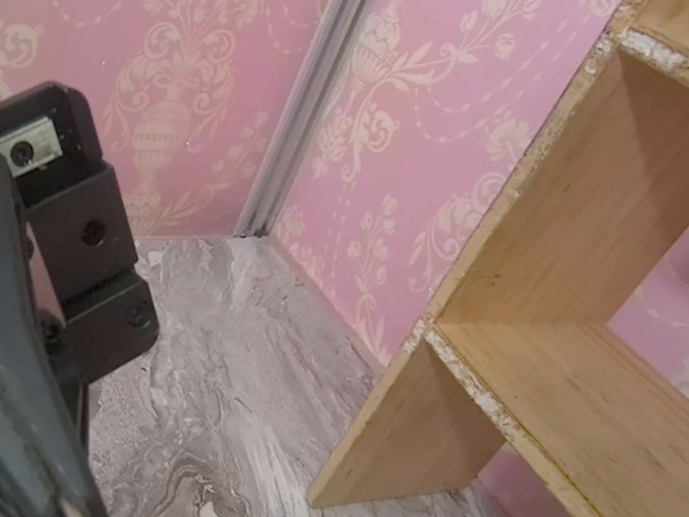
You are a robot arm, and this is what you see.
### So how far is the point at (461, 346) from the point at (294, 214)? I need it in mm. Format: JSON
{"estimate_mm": 525}

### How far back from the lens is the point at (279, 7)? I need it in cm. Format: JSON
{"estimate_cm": 89.3}

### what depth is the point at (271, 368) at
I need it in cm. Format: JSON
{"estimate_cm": 79.6}

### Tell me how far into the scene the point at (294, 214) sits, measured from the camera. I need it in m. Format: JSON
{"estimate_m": 1.044}

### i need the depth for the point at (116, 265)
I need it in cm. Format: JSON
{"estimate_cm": 18.0}

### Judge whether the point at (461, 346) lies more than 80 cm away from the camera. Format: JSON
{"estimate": false}

